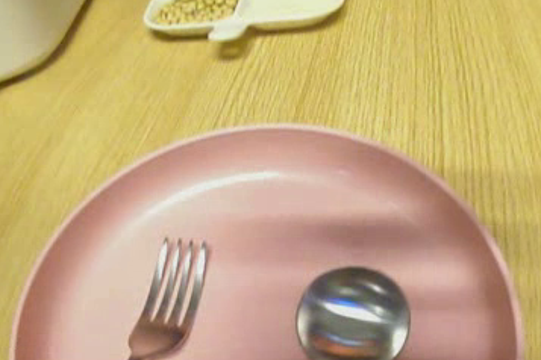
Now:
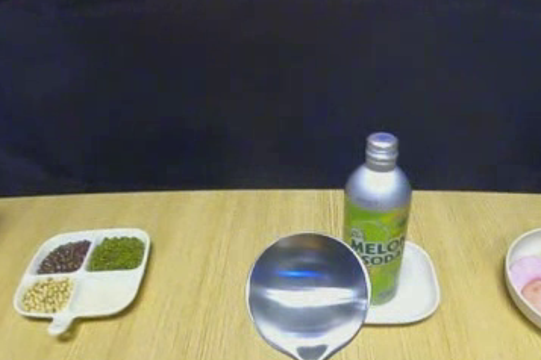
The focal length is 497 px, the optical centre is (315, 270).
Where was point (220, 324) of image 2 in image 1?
[476, 47]
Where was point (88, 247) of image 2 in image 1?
out of view
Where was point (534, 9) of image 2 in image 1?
out of view
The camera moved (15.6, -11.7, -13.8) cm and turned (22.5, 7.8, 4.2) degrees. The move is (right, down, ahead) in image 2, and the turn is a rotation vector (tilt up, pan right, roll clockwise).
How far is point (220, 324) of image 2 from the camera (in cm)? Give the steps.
In image 1: (476, 47)
Lens distortion: too large to triangulate
Estimated depth ≈ 49.7 cm
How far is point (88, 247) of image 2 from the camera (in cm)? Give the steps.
In image 1: out of view, so can't triangulate
Estimated depth ≈ 58.5 cm
